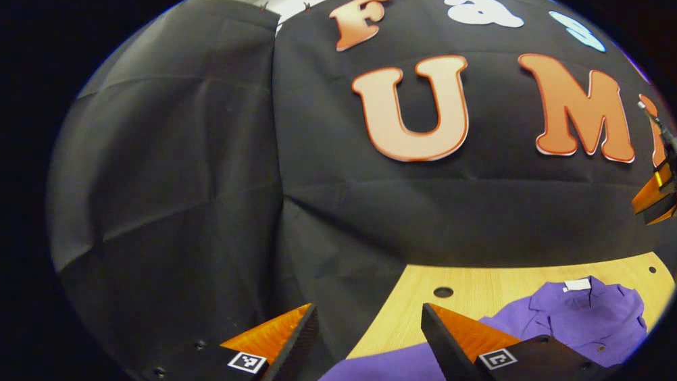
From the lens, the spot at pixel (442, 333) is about 85 mm away.
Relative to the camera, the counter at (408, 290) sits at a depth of 542 mm.
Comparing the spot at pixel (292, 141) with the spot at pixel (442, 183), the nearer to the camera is the spot at pixel (442, 183).
